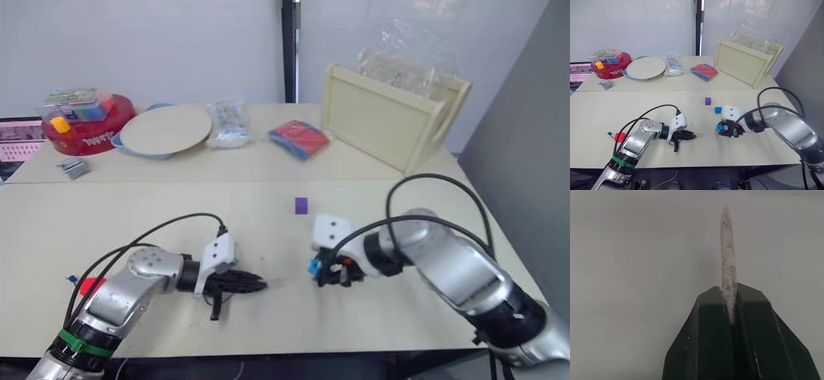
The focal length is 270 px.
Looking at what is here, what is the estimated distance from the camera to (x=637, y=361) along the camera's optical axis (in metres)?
0.105

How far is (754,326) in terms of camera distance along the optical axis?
0.221ft

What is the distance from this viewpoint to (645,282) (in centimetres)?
12.2

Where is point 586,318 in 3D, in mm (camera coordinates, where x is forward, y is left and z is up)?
(113, 45, -13)

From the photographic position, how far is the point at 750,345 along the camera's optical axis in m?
0.063

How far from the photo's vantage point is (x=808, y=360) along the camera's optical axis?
0.207ft

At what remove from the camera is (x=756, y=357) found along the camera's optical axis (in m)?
0.061

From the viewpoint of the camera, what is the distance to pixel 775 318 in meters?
0.070

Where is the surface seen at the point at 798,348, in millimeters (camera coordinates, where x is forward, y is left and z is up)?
(65, -24, -15)

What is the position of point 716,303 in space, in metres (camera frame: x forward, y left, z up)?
(0.075, -0.005, -0.005)

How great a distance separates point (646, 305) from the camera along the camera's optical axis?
117mm

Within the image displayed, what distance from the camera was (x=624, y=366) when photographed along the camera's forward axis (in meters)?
0.103
